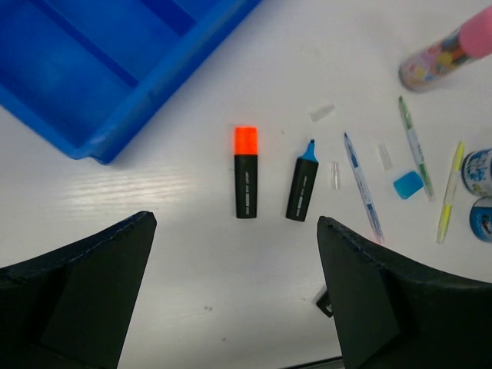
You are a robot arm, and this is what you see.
Check whether the yellow pen at <453, 180> sits less than 84 centimeters away from the jaw tips.
Answer:
yes
Check whether the orange cap at <244, 134> sits less than 10 centimeters away from the jaw tips.
Answer:
no
Check whether the blue-capped highlighter at <306, 164> sits less than 40 centimeters away from the jaw tips.
Answer:
yes
Check whether the thin green pen at <410, 132> sits less than 10 centimeters away from the jaw tips.
Answer:
no
